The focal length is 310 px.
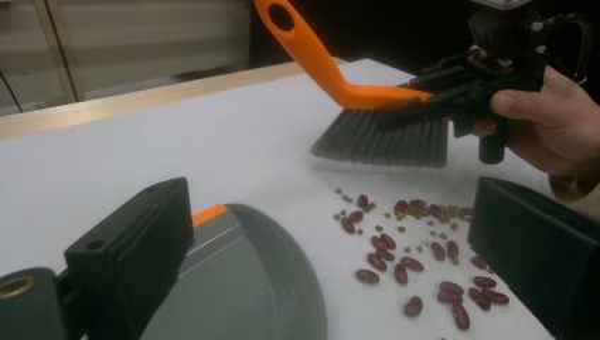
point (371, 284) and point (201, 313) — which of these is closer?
point (201, 313)

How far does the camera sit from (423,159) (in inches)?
11.83

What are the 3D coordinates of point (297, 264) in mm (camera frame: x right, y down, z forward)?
(-1, 57, 186)

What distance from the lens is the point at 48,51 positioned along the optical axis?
1.124 m

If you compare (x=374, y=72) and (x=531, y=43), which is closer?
(x=531, y=43)

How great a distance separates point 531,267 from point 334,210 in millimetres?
199

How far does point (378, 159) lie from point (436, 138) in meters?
0.068

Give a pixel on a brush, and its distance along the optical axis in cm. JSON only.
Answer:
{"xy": [367, 118], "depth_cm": 29.8}

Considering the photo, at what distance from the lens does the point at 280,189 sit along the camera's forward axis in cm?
28.2

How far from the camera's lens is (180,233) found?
8.3 centimetres

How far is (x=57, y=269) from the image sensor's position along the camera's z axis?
0.623 ft

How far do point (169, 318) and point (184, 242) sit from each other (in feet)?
0.380

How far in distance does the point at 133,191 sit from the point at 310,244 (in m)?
0.153

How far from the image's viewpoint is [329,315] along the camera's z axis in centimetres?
19.0

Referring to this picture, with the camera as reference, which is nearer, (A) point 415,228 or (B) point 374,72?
(A) point 415,228

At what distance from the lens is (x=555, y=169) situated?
27.4cm

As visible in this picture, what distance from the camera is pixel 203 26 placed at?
59.36 inches

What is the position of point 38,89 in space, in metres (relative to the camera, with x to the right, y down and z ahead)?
(-0.984, -0.302, 1.147)
